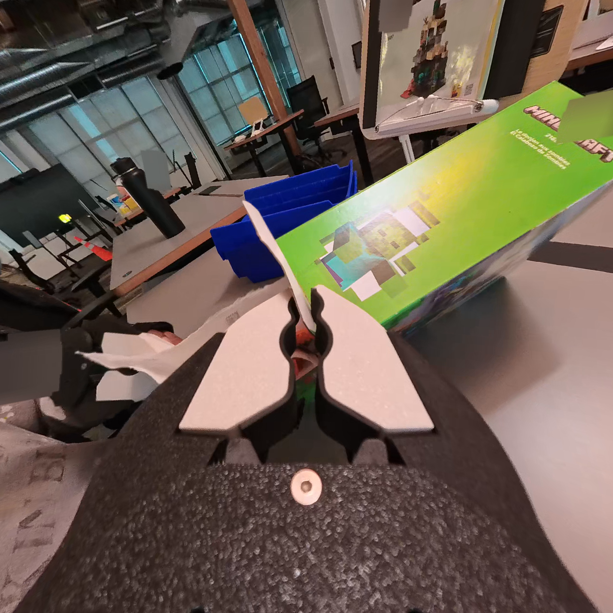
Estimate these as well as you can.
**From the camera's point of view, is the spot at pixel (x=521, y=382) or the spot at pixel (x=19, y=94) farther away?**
spot at pixel (x=19, y=94)

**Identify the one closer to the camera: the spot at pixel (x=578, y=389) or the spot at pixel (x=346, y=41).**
spot at pixel (x=578, y=389)

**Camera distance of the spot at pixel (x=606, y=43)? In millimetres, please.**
955

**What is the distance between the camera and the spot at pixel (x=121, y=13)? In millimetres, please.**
4024

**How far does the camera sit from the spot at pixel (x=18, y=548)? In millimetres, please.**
212

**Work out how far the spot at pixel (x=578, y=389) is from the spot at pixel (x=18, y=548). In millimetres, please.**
495

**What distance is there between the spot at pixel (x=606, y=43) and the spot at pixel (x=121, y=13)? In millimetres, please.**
6205

